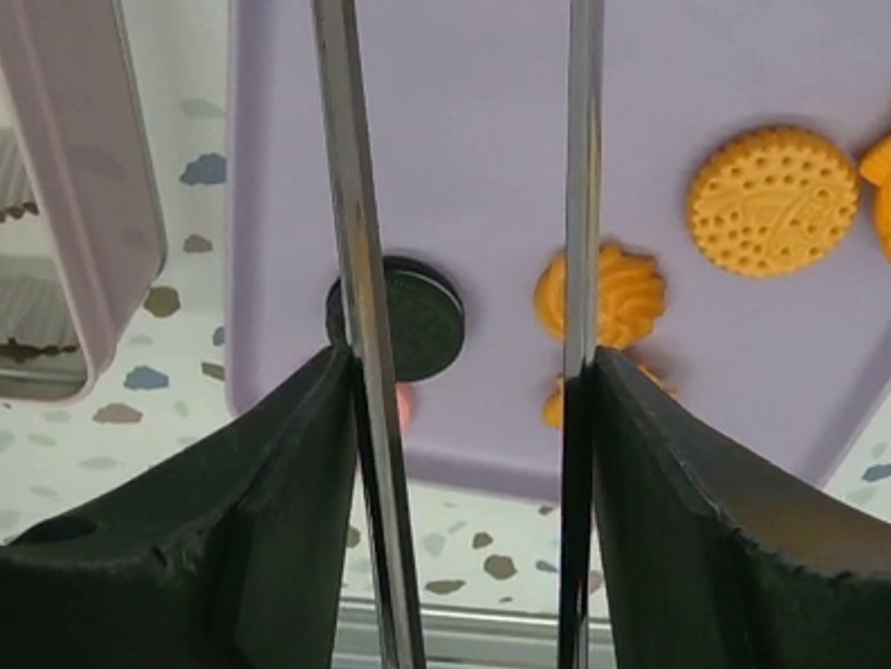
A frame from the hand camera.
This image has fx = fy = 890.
Can you say whether the orange cookie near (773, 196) must move left to come in line with the gripper, which is not moving?
(A) No
(B) Yes
Answer: (B)
Would the fingertips move past the orange cookie with the gripper advancing 5.6 centimeters?
(A) Yes
(B) No
Answer: (B)
